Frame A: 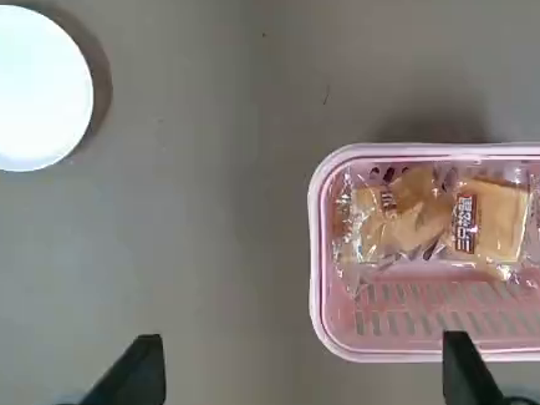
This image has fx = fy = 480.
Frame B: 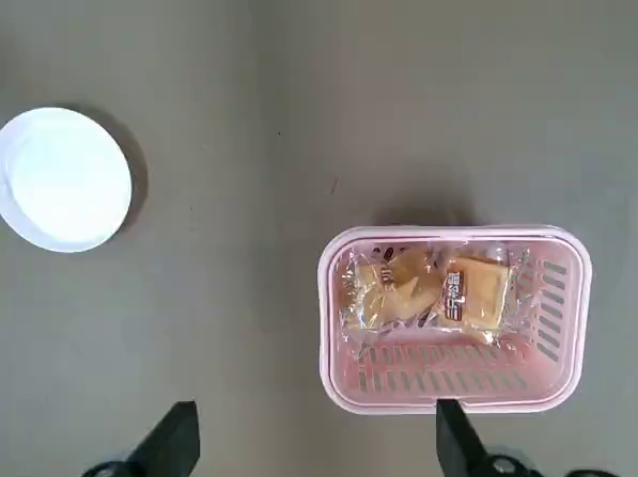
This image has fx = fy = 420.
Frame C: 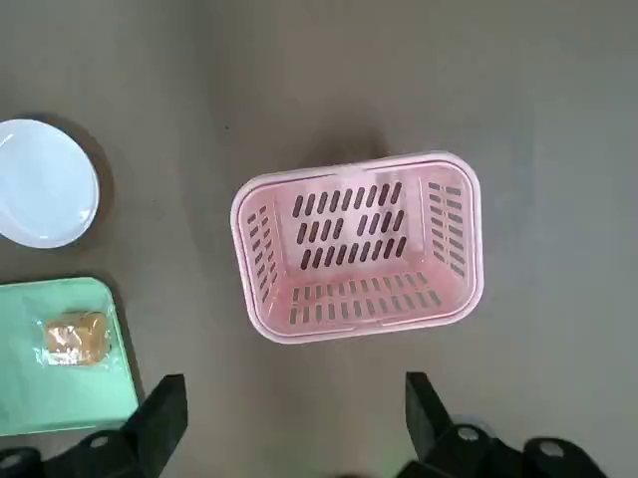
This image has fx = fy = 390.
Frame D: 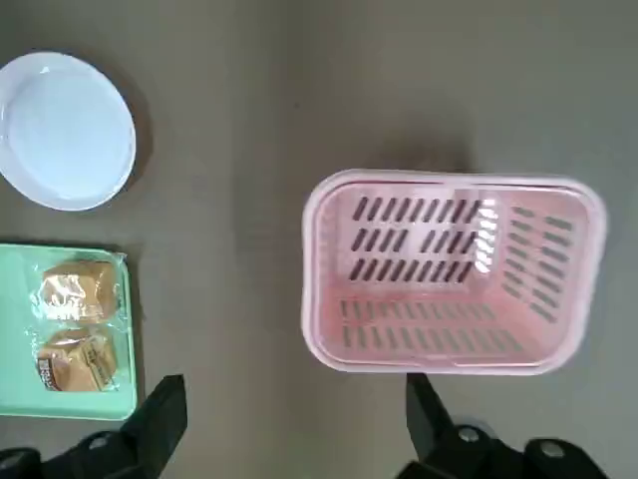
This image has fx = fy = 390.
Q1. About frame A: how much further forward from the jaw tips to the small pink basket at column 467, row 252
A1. 30.9 centimetres

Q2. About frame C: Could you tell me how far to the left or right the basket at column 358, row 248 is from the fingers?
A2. right: 6.5 centimetres

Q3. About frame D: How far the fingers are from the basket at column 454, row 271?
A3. 40.9 centimetres

